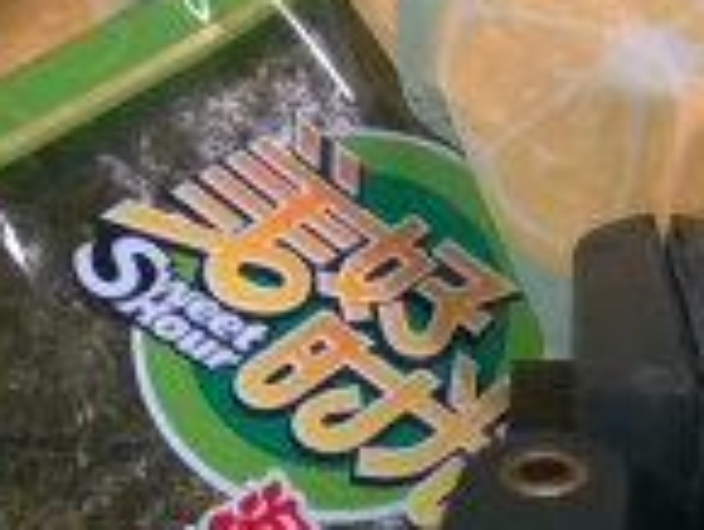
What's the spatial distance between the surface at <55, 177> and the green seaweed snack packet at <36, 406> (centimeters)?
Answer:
2.9
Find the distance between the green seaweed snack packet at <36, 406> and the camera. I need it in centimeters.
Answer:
12.8
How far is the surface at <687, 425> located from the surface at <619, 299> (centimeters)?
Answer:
1.5
